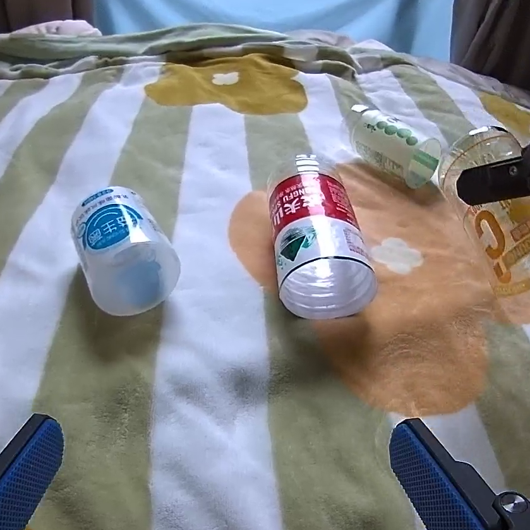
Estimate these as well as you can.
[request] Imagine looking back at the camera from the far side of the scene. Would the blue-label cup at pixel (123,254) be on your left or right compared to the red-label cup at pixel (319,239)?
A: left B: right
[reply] B
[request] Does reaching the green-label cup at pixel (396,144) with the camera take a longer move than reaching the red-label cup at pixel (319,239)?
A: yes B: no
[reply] A
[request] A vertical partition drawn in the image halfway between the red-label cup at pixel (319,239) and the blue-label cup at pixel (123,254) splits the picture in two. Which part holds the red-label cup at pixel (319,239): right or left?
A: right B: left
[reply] A
